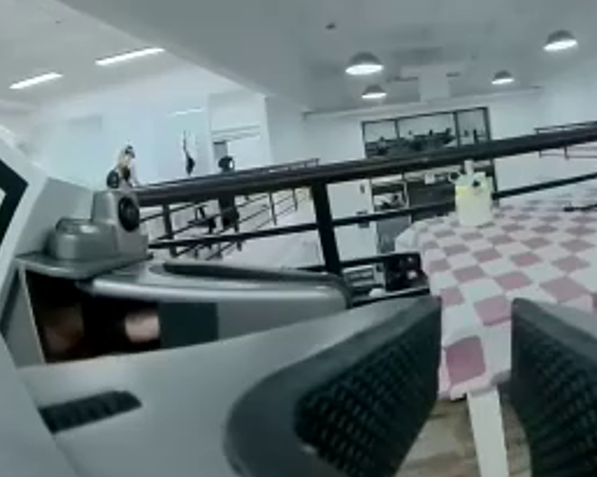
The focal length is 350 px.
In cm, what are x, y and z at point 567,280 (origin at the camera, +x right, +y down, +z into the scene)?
(46.3, 10.6, 52.0)

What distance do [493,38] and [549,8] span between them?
1280mm

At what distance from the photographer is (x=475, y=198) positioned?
981 mm

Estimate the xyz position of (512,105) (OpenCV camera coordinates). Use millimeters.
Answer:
(4760, -2958, 6650)

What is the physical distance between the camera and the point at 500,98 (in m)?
6.703

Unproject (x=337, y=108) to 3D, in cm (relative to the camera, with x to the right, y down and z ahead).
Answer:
(74.8, -285.6, 767.2)

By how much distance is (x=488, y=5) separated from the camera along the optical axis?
406.9 centimetres

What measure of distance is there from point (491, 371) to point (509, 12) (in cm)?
605.0

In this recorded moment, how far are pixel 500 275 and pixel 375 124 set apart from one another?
7590 millimetres

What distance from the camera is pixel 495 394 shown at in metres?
0.568

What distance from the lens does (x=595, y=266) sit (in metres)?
0.523

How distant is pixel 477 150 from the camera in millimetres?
1201

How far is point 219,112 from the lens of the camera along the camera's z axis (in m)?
6.157

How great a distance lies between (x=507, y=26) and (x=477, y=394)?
655.2 centimetres

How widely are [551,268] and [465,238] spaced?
0.349 metres

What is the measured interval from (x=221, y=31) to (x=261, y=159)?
8.898 ft

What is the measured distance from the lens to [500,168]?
539.1cm

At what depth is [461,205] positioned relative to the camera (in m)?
1.023
